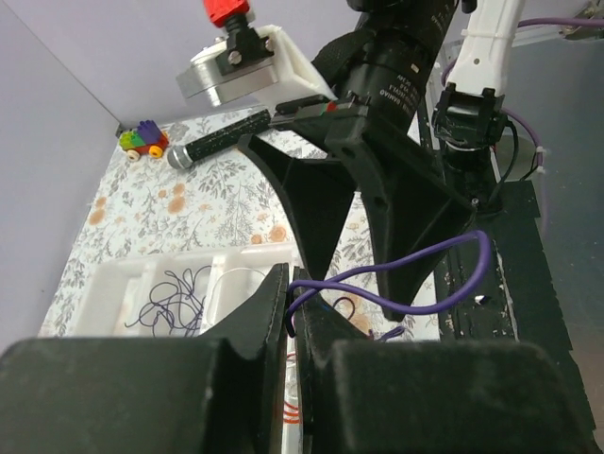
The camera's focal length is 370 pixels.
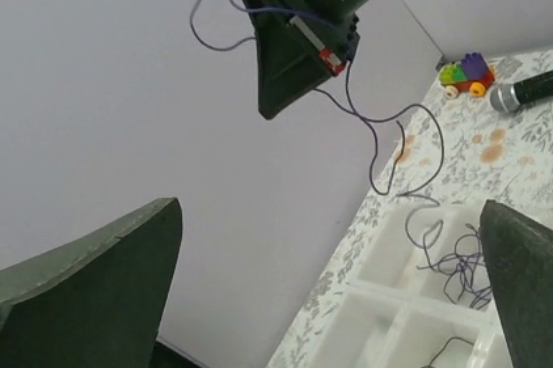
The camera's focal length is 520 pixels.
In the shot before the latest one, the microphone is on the left.
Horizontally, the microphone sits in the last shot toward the right.
